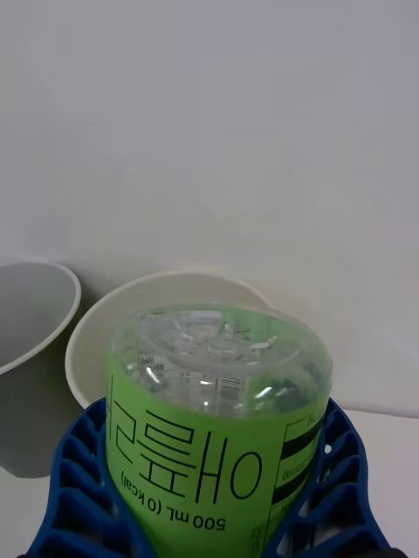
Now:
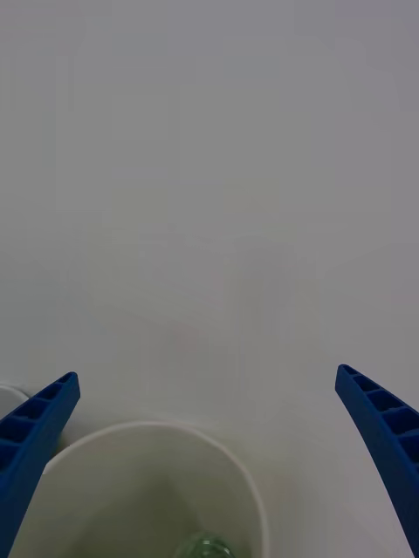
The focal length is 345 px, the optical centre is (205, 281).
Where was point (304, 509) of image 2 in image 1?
[313, 326]
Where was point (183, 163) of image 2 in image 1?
out of view
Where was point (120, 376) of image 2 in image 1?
[137, 226]
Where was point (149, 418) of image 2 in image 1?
[169, 263]
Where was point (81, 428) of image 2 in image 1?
[113, 282]
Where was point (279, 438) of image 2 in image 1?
[286, 263]
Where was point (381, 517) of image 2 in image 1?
[381, 322]
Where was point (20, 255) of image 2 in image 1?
[23, 122]
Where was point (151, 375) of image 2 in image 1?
[164, 220]
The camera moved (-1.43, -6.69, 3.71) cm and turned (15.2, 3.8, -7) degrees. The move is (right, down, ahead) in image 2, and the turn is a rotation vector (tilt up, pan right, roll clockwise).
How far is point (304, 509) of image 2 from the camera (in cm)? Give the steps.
Match in image 1: (313, 326)
Lens distortion: too large to triangulate
Estimated depth ≈ 37.2 cm
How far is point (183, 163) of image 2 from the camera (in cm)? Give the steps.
Match in image 1: out of view, so can't triangulate
Estimated depth ≈ 29.9 cm
